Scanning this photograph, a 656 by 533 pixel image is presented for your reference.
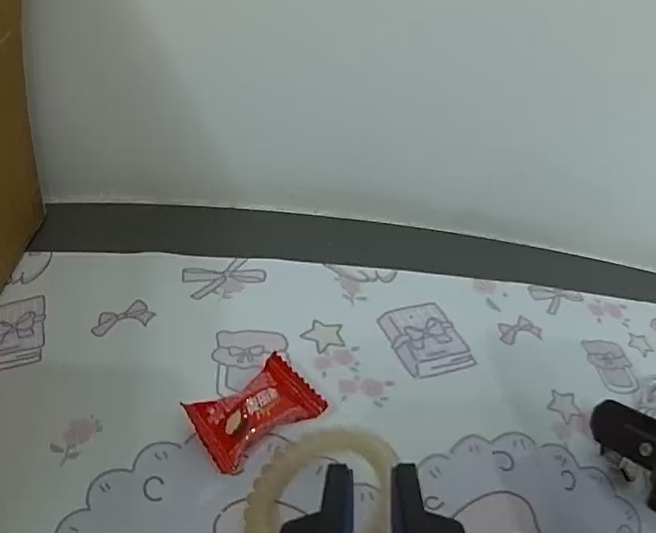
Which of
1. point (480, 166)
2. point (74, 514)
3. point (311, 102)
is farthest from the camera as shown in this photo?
point (480, 166)

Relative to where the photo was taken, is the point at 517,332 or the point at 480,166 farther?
the point at 480,166

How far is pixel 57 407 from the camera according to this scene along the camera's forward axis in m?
0.162

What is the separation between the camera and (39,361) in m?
0.176

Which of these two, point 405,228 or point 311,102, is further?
point 405,228

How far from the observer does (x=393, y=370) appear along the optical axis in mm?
202

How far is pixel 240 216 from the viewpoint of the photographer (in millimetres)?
273

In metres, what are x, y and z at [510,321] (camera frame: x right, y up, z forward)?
(0.095, -0.027, 0.239)

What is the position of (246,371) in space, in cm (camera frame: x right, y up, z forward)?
(-3.3, -4.2, 19.0)

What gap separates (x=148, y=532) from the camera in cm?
13.2

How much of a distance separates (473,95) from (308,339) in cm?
15.5

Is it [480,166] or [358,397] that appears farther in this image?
[480,166]

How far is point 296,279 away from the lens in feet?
0.781

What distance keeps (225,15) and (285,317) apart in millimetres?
150

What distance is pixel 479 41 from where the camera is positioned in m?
0.222

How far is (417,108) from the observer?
248mm

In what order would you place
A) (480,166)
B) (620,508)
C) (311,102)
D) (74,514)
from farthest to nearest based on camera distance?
(480,166)
(311,102)
(620,508)
(74,514)

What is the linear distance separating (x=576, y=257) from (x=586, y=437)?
0.158m

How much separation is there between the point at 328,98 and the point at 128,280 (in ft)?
0.441

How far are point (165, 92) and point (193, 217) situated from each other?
7.3 cm

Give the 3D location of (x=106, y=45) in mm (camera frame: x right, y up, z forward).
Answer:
(-113, 117, 212)

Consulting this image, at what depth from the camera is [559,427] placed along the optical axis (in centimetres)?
18.9

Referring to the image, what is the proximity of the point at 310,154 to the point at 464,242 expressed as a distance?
10.8cm
